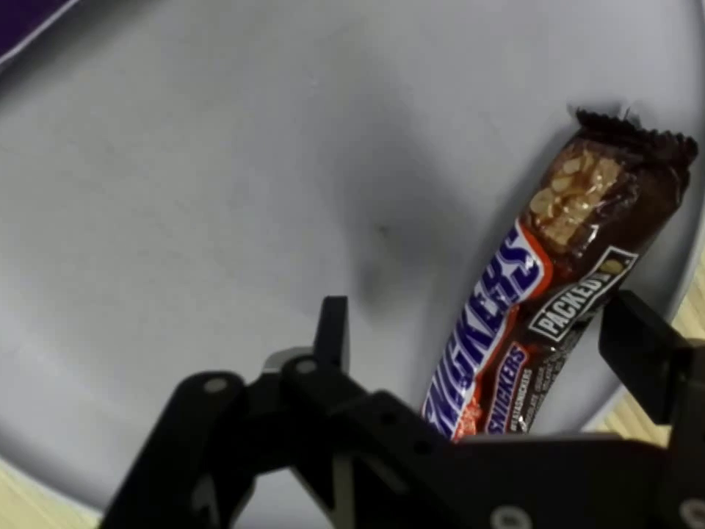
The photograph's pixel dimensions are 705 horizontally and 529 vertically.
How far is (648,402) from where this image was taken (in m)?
0.13

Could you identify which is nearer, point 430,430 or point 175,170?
point 430,430

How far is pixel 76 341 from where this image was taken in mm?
192

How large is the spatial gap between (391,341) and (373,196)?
1.96 inches

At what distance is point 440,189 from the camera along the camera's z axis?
163 mm

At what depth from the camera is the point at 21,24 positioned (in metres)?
0.14

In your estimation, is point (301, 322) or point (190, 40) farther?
point (301, 322)

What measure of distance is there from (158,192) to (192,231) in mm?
15

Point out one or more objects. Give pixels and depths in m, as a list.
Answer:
- plate (195, 221): 0.174 m

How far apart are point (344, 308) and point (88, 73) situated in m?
0.10

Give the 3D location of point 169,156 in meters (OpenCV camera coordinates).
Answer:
(-0.056, -0.033, 0.168)

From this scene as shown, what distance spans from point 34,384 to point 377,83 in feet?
0.52

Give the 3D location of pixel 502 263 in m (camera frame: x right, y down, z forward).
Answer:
(0.043, 0.000, 0.152)

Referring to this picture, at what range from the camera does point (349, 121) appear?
159 millimetres

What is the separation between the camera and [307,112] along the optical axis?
159mm

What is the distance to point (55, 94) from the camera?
16.5 centimetres

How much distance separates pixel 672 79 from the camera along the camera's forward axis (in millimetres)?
142

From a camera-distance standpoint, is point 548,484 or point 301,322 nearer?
point 548,484
